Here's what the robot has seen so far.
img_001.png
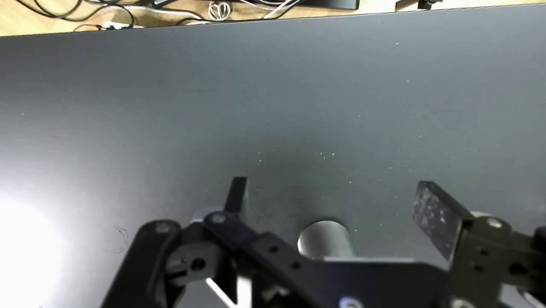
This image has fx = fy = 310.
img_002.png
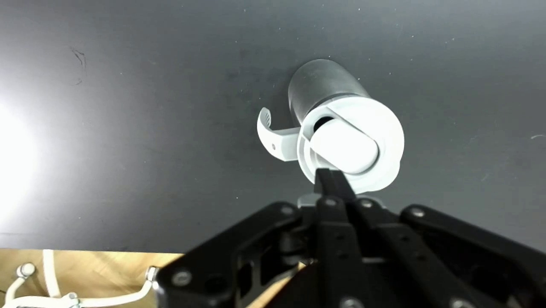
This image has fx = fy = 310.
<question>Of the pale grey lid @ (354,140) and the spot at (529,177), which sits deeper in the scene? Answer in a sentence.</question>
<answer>Between the pale grey lid @ (354,140) and the spot at (529,177), the more distant from the lens is the spot at (529,177).</answer>
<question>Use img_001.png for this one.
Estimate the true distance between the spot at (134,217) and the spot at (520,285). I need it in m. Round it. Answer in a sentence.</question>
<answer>The distance from the spot at (134,217) to the spot at (520,285) is 0.55 metres.</answer>
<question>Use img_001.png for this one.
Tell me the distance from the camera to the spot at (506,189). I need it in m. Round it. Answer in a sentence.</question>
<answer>The spot at (506,189) has a depth from the camera of 0.54 metres.</answer>
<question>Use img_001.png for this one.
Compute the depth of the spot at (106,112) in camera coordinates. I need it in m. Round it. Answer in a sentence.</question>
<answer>The z-distance from the camera to the spot at (106,112) is 0.49 metres.</answer>
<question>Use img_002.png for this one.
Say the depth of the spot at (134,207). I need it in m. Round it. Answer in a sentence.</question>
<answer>The spot at (134,207) lies at roughly 0.57 metres from the camera.</answer>
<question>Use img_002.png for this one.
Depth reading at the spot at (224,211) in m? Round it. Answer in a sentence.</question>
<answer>The spot at (224,211) lies at roughly 0.57 metres from the camera.</answer>
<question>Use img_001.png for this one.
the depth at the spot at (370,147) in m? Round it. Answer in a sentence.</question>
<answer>The spot at (370,147) has a depth from the camera of 0.52 metres.</answer>
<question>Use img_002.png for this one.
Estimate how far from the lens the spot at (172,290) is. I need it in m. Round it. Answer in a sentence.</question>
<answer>Along the camera's viewing axis, the spot at (172,290) is 0.08 metres out.</answer>
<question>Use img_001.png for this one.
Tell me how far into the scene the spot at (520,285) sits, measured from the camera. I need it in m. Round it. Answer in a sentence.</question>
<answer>Measured from the camera, the spot at (520,285) is 0.12 metres away.</answer>
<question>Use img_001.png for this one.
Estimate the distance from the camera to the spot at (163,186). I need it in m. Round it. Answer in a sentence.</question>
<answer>The range from the camera to the spot at (163,186) is 0.53 metres.</answer>
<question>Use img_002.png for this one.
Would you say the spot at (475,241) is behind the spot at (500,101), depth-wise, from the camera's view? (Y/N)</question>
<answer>N.</answer>
